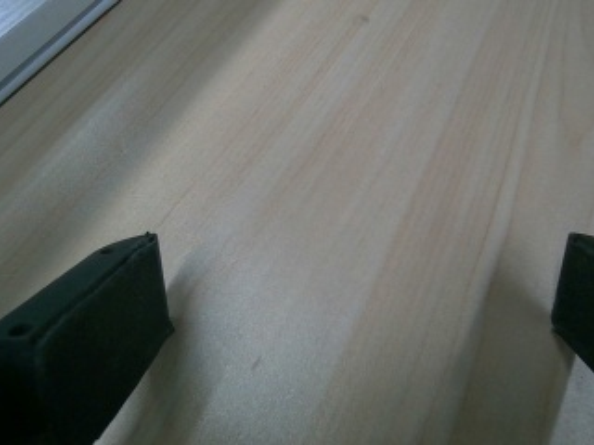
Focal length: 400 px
Query: How far is the point at (x=297, y=212) from the point at (x=416, y=156)? Report lengths in m. Return JSON.
Result: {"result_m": 0.040}
Query: How far is the point at (x=13, y=358) from the point at (x=90, y=292)? Report lengths in m. Return JSON.
Result: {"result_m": 0.013}
Query: How far is the point at (x=320, y=110) from the point at (x=184, y=160)? Report lengths in m. Return JSON.
Result: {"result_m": 0.045}
Query: quick q: the point at (x=416, y=156) under 0.05 m from the cam? Return JSON.
Result: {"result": false}
Query: Compare the depth of the point at (x=258, y=355) and the point at (x=184, y=160). Which is farther? Return JSON.
Result: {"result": "point at (x=184, y=160)"}
Query: For this image, is the point at (x=13, y=358) less than 0.023 m away from the camera? Return JSON.
Result: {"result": false}
